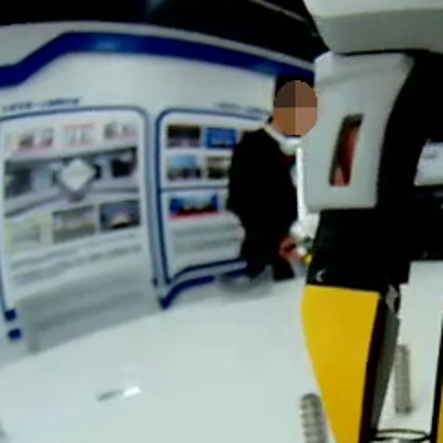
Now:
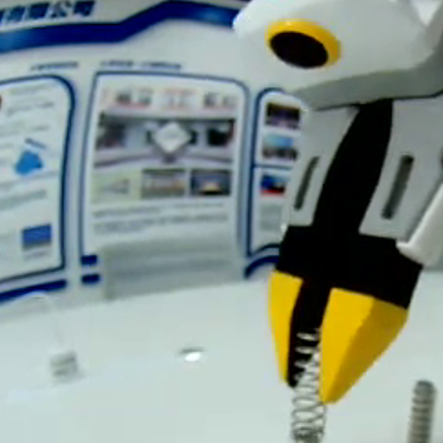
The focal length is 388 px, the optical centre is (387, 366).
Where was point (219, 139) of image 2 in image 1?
[123, 169]
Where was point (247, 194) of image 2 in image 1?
[156, 220]
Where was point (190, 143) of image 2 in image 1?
[95, 177]
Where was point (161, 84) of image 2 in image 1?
[61, 122]
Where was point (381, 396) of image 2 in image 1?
[290, 411]
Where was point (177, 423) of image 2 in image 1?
out of view
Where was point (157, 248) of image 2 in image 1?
[71, 293]
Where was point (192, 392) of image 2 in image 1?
[108, 439]
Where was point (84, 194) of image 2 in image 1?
out of view
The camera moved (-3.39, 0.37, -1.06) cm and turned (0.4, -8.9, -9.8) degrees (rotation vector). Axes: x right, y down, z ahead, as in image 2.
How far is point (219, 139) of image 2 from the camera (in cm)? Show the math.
Same point in image 1: (123, 169)
Lens distortion: too large to triangulate
Estimated depth ≈ 176.8 cm
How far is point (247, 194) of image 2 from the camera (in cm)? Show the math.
Same point in image 1: (156, 220)
Lens distortion: too large to triangulate
Estimated depth ≈ 201.4 cm
